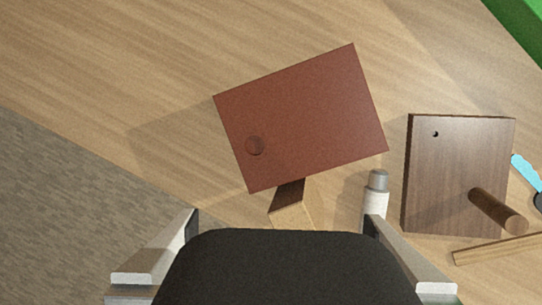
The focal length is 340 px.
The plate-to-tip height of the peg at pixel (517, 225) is 4.7 cm.
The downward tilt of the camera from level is 75°.
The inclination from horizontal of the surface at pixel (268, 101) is 0°.
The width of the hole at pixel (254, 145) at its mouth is 1.2 cm.
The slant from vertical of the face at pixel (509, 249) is 90°.
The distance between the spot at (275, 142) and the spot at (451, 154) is 12.0 cm.
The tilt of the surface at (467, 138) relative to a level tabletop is 0°.
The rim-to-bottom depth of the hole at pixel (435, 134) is 0.7 cm.
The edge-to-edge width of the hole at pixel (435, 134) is 0.4 cm.
